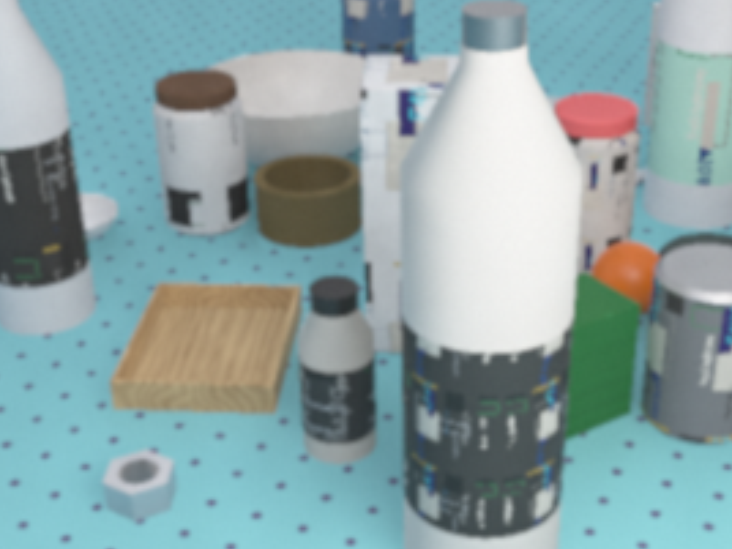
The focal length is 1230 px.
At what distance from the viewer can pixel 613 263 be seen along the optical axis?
901 millimetres

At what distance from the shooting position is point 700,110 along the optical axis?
1.010m

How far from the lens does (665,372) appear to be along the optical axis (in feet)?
2.531

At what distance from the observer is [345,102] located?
4.158 ft

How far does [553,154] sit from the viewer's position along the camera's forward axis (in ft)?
1.866

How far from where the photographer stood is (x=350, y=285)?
29.31 inches

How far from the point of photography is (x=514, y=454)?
0.625m

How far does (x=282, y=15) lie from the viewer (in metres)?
1.659

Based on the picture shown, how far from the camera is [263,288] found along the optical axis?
93.9 cm
